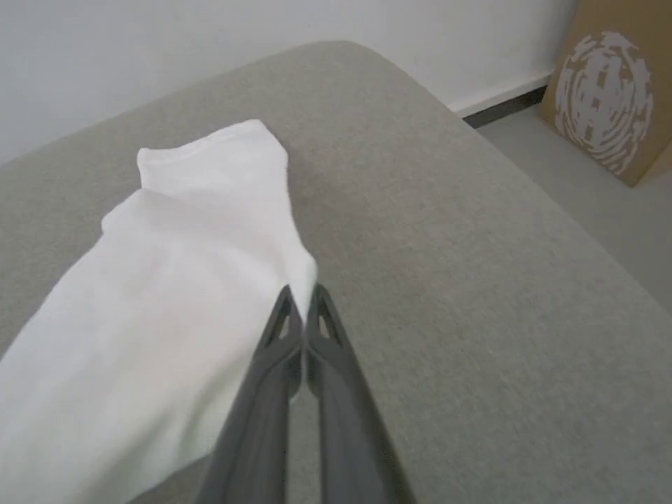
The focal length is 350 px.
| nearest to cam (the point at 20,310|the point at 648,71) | point at 20,310 |
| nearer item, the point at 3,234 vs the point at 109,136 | point at 3,234 |
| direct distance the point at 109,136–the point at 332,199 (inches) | 10.3 |
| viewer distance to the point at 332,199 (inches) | 9.7 |
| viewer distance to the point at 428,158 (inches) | 10.6 |
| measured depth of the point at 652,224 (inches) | 23.9 |
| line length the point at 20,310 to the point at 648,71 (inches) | 34.1 |
